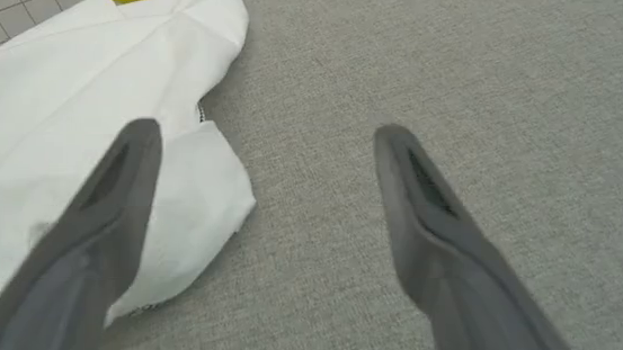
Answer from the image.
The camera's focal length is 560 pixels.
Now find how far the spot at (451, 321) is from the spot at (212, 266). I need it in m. It comes to 0.138m.
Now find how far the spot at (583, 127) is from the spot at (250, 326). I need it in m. It comes to 0.147m.
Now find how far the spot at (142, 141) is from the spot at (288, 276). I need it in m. It comes to 0.112m.
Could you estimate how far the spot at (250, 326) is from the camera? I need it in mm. Close to 189mm.
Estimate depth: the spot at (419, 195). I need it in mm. 95mm from the camera.
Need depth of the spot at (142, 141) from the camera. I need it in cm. Estimated at 9.8cm.
